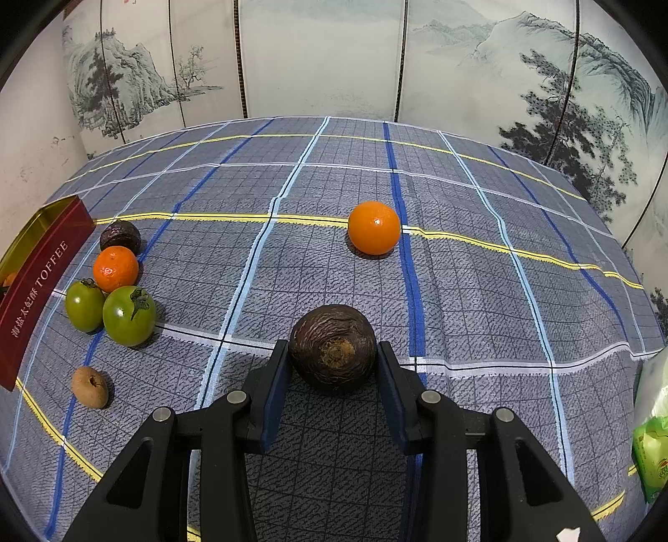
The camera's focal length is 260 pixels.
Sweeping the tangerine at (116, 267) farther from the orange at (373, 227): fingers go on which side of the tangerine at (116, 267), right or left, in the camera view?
Right.

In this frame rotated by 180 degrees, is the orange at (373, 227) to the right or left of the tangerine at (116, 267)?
Left.

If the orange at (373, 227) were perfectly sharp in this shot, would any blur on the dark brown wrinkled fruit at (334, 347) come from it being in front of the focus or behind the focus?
In front of the focus.

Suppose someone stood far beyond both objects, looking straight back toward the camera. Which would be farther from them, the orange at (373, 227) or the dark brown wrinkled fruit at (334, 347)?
The dark brown wrinkled fruit.

